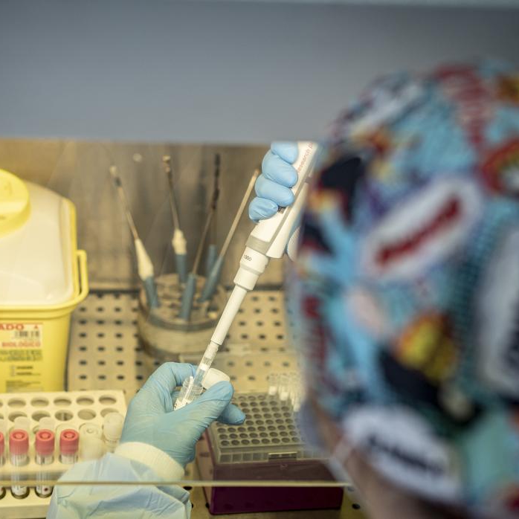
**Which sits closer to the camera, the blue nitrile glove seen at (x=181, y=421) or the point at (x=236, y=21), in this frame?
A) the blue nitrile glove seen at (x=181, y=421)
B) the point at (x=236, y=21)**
B

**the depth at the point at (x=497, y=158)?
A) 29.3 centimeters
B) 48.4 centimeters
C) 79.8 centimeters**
C

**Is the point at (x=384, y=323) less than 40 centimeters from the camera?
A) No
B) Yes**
A

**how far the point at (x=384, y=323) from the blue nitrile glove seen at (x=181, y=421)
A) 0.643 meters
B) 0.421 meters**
B

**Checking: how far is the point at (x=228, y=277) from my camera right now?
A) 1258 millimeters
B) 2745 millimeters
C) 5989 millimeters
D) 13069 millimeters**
A

